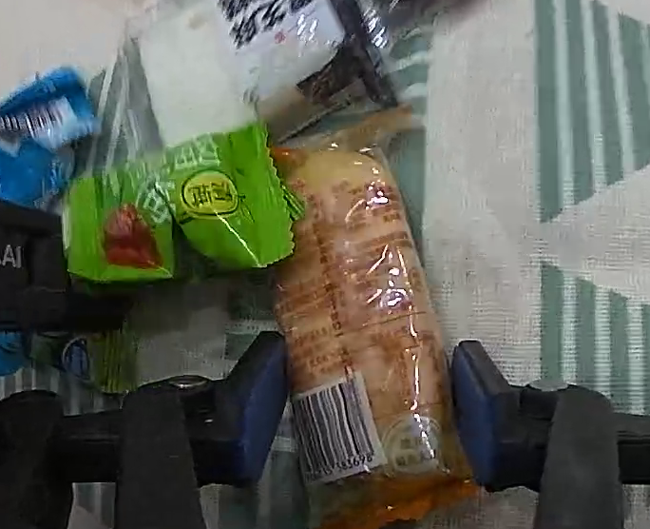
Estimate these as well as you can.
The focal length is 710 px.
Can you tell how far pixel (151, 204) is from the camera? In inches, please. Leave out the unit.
6.4
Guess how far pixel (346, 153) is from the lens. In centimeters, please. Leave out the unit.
16.7
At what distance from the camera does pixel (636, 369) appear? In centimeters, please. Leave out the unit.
15.2
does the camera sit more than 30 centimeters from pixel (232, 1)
No
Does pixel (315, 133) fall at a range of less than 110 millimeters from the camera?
No
